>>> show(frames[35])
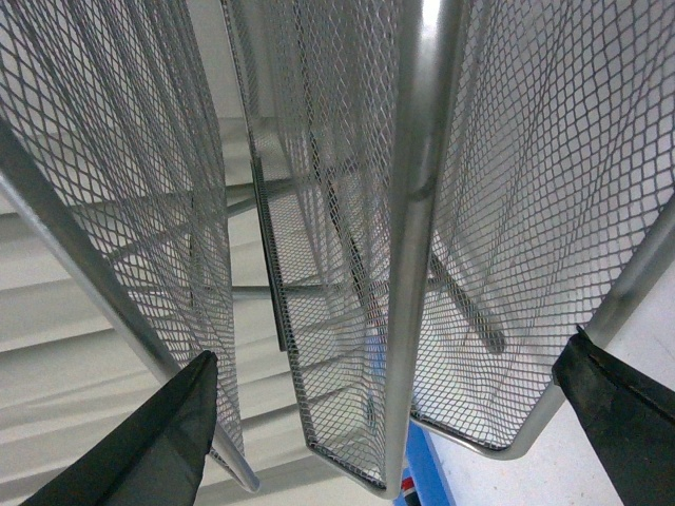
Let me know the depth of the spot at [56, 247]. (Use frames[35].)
3.2 in
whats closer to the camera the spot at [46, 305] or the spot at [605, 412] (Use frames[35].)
the spot at [605, 412]
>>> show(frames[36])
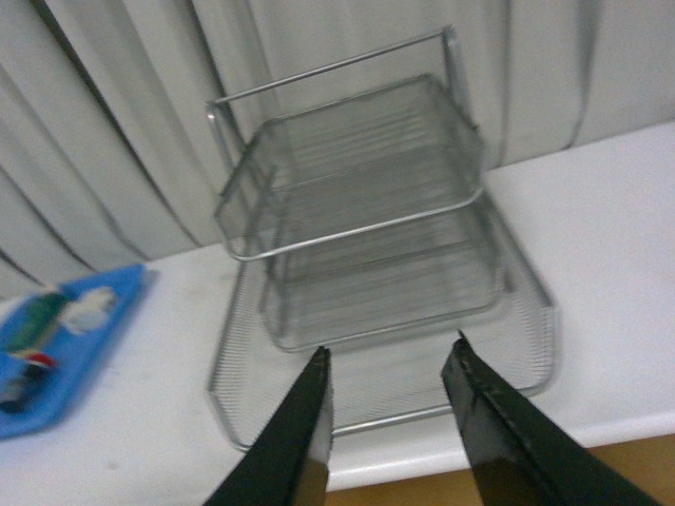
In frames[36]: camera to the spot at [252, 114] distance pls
24.0 in
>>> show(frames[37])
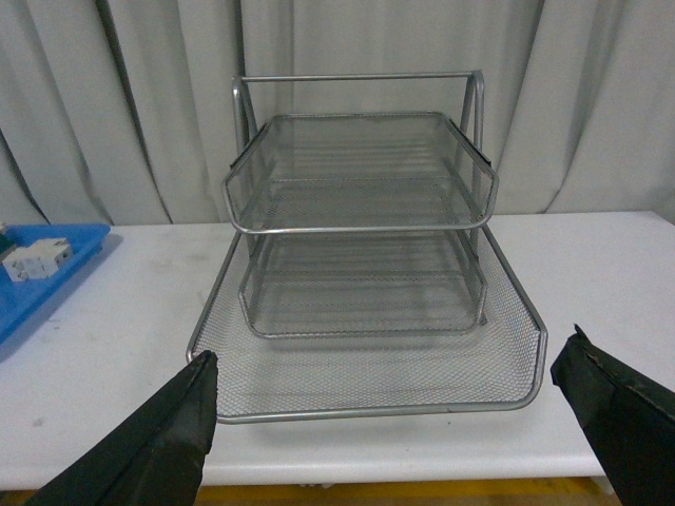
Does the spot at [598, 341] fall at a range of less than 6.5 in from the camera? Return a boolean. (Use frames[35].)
true
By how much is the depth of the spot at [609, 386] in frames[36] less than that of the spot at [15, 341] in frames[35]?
5.6 in
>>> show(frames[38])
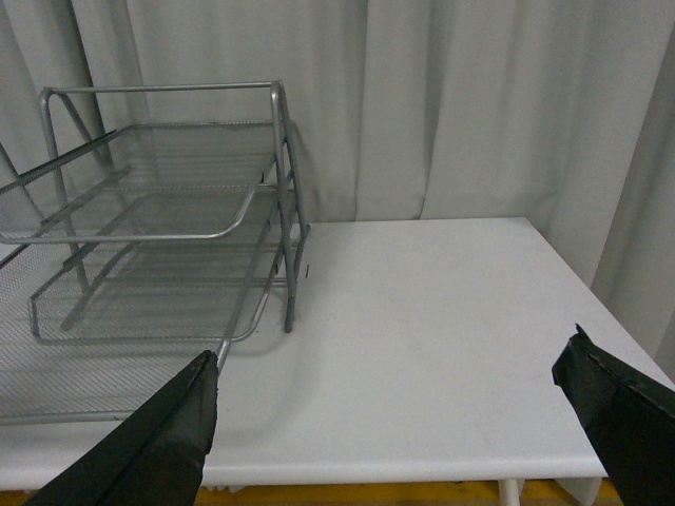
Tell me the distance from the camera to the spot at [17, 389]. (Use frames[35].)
21.1 in
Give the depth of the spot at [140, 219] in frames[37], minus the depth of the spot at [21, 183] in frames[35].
25.5 in
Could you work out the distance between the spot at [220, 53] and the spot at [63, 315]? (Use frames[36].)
20.6 in
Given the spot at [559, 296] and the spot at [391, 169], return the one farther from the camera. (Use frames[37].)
the spot at [391, 169]
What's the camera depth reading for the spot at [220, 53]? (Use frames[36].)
21.9 in
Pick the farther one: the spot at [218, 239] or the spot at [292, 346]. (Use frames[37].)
the spot at [218, 239]
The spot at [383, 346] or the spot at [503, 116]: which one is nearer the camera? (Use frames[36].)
the spot at [383, 346]
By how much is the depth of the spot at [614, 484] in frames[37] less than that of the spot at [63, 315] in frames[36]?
25.3 in
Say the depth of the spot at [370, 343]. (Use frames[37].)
18.7 in
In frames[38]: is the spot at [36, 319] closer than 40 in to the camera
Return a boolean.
true
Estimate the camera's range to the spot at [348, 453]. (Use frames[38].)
14.2 in
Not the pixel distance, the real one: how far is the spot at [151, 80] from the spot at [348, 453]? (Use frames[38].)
22.1 in
